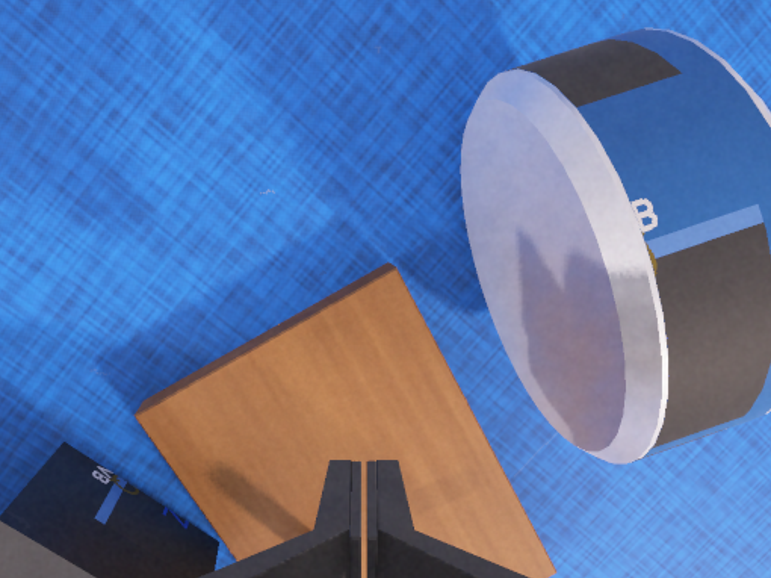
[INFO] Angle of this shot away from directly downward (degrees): 13
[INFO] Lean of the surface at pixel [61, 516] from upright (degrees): 0
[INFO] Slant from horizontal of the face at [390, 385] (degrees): 0
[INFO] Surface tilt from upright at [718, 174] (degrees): 66
